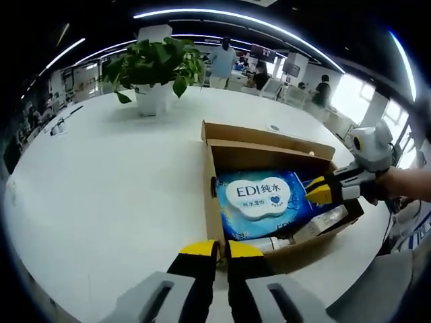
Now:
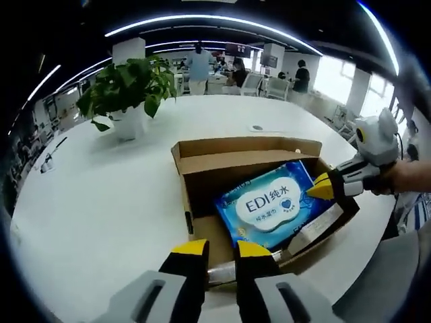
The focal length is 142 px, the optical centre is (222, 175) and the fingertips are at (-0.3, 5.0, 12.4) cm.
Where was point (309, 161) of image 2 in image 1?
[321, 163]
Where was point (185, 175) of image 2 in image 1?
[213, 147]
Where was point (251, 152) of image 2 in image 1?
[269, 146]
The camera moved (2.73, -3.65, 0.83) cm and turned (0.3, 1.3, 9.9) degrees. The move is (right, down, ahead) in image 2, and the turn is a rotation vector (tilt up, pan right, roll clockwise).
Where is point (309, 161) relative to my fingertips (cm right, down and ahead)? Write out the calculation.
Same point in image 1: (321, 163)
Lens distortion: too large to triangulate
Depth ≈ 26.5 cm
Right of the camera ≈ 18.8 cm
Down from the camera ≈ -3.2 cm
From the fingertips = (right, down, depth) - fingertips = (18.8, -3.2, 26.5) - (-0.3, 5.0, 12.4) = (19.1, -8.2, 14.1) cm
Between the fingers? no
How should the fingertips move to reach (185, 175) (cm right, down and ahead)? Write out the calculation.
Same point in image 1: (213, 147)
Lens distortion: small
With the camera's turn undone = (213, 147) rotated by (-0.3, -1.3, -9.9) degrees = (205, 150)
Parallax in y = 150 - 175 = -25 px
Pixels from centre = 150 - 175 = -25 px
Depth = (focal length × move down - pixels from centre × move ahead) / parallax = (142 × (-3.65) - (-25) × 0.83) / (-25) = (-518.3 - (-20.75)) / (-25) = -497.55 / (-25) = 19.9 cm
Right of the camera ≈ -5.3 cm
Down from the camera ≈ -0.1 cm
From the fingertips = (right, down, depth) - fingertips = (-5.3, -0.1, 19.9) - (-0.3, 5.0, 12.4) = (-5.0, -5.1, 7.5) cm
Between the fingers? no
